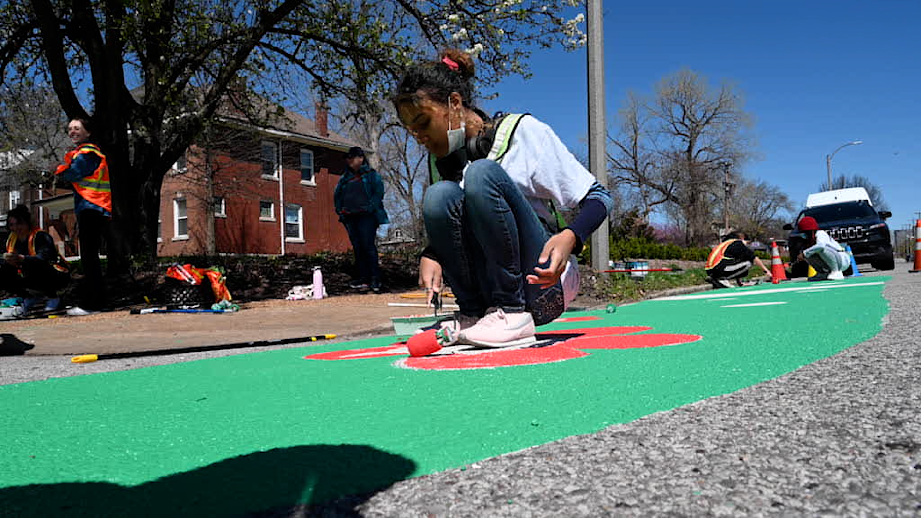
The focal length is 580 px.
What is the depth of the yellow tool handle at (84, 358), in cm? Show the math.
Opposite edges: (70, 360), (98, 357)
True span ≈ 17.3 cm
Span in the image = √((98 - 70)² + (360 - 357)²) = 28 px
Depth = focal length × true span / span in the image = 580 × 17.3 / 28 = 358.4 cm
